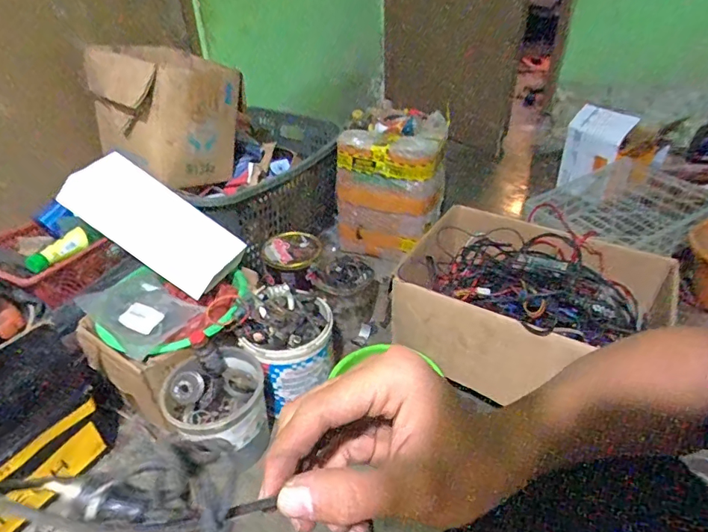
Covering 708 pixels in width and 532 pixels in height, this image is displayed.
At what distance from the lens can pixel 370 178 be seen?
4.045ft

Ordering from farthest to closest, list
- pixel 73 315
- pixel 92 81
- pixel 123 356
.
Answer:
pixel 92 81, pixel 73 315, pixel 123 356

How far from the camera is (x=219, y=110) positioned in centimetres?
102.0

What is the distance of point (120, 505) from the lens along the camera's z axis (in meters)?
0.149

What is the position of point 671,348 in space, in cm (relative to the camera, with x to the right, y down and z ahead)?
(22.6, 5.9, 33.3)

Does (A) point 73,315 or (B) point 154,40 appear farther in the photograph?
(B) point 154,40

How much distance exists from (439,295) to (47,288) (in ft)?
2.443

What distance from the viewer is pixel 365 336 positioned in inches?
43.68

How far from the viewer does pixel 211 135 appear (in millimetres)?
1040

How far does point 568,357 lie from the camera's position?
0.813m

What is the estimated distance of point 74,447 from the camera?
2.749 feet

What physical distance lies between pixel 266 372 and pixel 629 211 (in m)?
1.168

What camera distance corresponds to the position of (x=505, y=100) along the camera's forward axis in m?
2.328

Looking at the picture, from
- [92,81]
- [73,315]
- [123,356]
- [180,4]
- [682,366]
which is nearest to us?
[682,366]

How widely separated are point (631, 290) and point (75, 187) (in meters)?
1.166

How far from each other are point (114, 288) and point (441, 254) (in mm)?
668

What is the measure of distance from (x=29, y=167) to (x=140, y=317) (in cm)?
52.3

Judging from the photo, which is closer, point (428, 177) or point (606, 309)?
point (606, 309)

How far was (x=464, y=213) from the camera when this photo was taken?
1.123 meters

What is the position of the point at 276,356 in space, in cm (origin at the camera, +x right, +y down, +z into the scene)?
(-13.8, 16.0, 83.2)

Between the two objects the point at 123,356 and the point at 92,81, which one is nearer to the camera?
the point at 123,356

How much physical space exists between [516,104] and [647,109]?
60.0 cm

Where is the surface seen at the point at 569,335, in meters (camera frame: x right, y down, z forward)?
(0.366, 0.119, 0.794)
